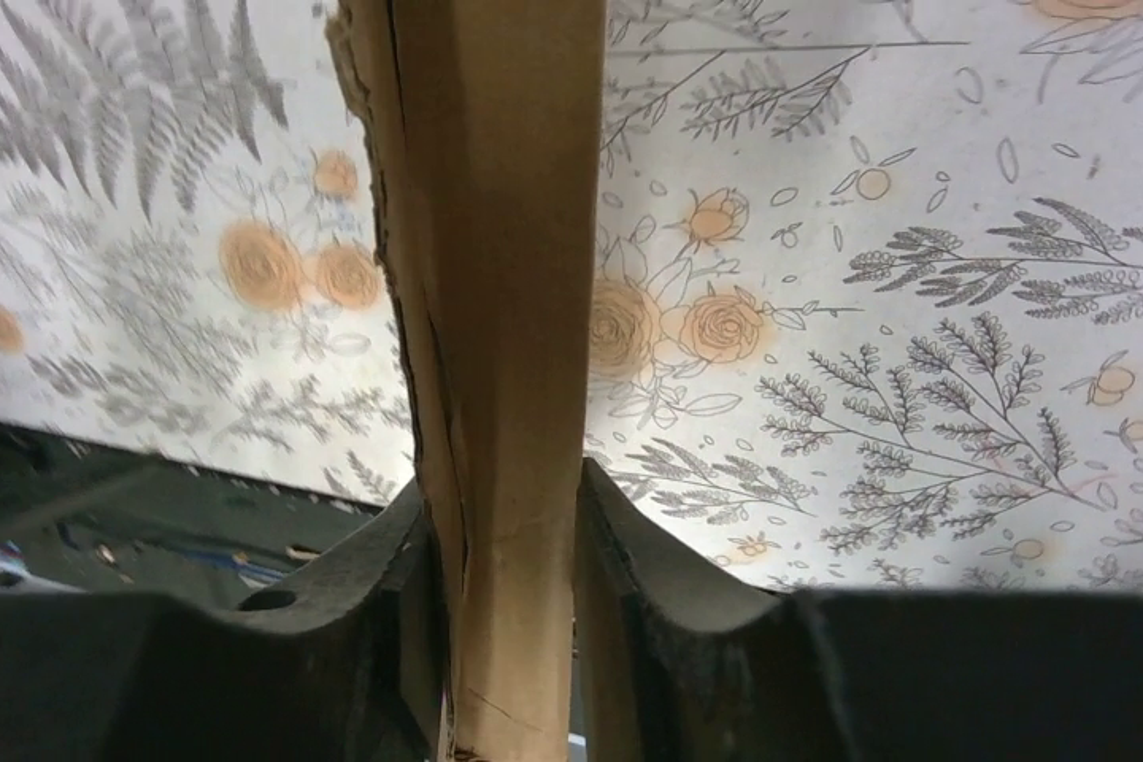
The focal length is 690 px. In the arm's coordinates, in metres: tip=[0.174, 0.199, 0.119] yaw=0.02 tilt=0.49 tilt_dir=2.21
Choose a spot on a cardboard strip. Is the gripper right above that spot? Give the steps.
Cardboard strip: at (470, 75)
Where the gripper would land: (513, 473)
Gap right in the picture: about 0.001 m
Gap up in the picture: about 0.079 m
Picture right, in the arm's axes = (cos(yaw), sin(yaw)) = (cos(0.02), sin(0.02)) = (1.000, 0.020)
Picture up, in the arm's axes = (-sin(yaw), cos(yaw)) = (-0.020, 1.000)
Move = gap right * picture right + gap up * picture up = 0.001 * (1.000, 0.020) + 0.079 * (-0.020, 1.000) = (-0.001, 0.079) m
Goal = tip + move = (0.174, 0.199) + (-0.001, 0.079) = (0.173, 0.278) m
Distance to move = sqrt((-0.001)^2 + 0.079^2) = 0.079 m
Lined up (within 0.02 m)? 0.079 >= 0.02, so no
